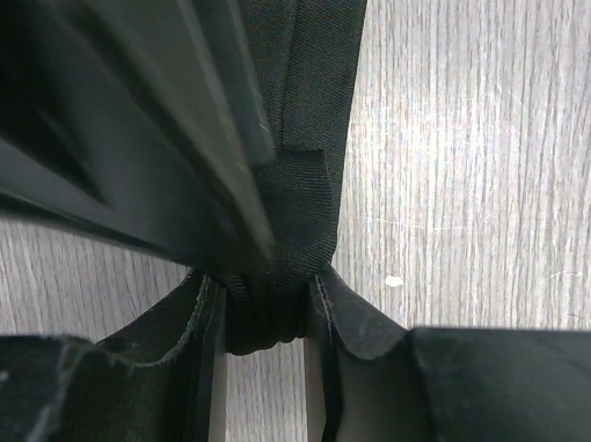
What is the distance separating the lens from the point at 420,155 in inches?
5.88

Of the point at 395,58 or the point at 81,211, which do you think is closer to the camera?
the point at 81,211

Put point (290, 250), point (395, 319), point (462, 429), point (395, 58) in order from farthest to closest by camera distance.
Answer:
1. point (395, 319)
2. point (395, 58)
3. point (290, 250)
4. point (462, 429)

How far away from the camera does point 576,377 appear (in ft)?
0.110

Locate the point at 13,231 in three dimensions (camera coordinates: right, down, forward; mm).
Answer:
(-97, 4, 152)

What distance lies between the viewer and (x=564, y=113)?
147 mm

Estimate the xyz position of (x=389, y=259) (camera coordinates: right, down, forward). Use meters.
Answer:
(0.032, 0.013, 0.157)

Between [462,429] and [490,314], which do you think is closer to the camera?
[462,429]

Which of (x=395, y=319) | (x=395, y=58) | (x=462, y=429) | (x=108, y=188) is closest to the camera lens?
(x=462, y=429)

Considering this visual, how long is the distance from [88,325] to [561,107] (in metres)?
0.176

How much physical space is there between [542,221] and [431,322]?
1.99 inches

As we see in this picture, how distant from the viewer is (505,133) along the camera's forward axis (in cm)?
14.8

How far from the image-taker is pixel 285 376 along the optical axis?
6.55 inches

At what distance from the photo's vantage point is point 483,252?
15.7cm

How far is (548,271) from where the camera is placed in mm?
159

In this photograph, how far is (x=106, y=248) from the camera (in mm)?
154

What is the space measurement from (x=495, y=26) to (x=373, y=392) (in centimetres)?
13.2

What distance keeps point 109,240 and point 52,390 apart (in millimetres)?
50

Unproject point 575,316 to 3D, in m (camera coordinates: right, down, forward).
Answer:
(0.098, 0.033, 0.163)

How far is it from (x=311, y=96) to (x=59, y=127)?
94mm

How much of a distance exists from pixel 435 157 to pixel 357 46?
0.144 feet

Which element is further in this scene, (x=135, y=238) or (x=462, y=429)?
(x=135, y=238)

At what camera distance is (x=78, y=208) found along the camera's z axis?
0.071m
